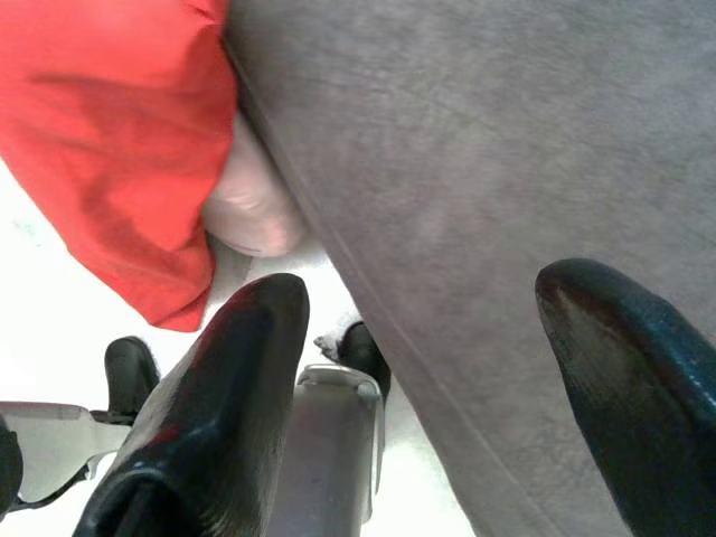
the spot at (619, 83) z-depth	21 centimeters
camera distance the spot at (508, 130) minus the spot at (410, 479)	-44 centimeters
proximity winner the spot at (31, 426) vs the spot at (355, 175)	The spot at (355, 175)
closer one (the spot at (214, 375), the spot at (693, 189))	The spot at (214, 375)
